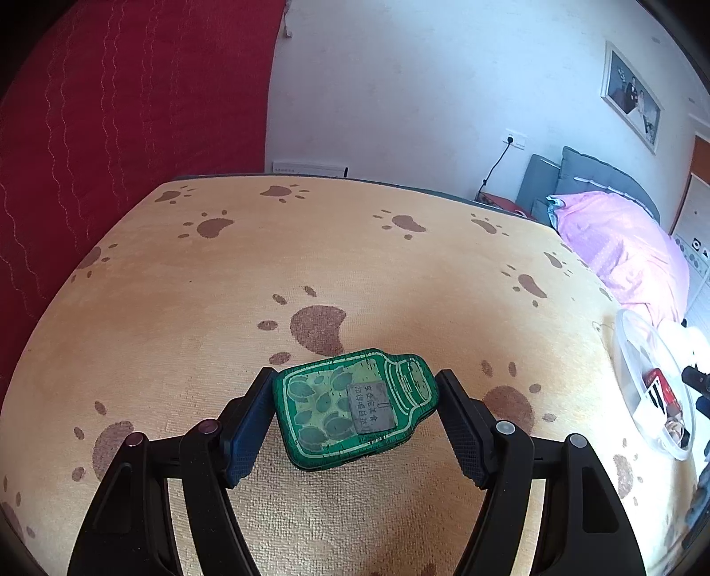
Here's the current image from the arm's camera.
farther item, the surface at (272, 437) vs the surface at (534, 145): The surface at (534, 145)
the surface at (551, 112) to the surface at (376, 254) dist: 184.1 cm
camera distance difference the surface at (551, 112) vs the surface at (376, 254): 80.4 cm
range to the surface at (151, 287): 17.7 cm
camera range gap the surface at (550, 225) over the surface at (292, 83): 23.2 cm
